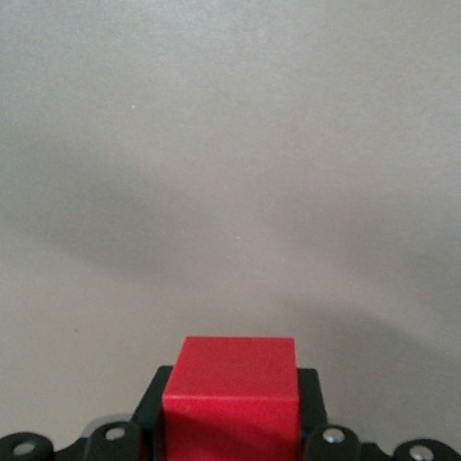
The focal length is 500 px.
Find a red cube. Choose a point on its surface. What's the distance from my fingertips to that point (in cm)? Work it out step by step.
Where the fingertips would meet: pixel (236, 417), depth ≈ 16.4 cm
Red cube: pixel (231, 402), depth ≈ 12.4 cm
Ahead = object depth − fingertip depth = 12.4 − 16.4 = -4.0 cm
Right of the fingertips ≈ 0.1 cm
Down from the fingertips ≈ -1.9 cm
Total distance = √(ahead² + right² + down²) = √((-4.0)² + 0.1² + (-1.9)²) = 4.4 cm
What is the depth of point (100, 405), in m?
0.28
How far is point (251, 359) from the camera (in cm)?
14.3
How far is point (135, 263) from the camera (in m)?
0.26
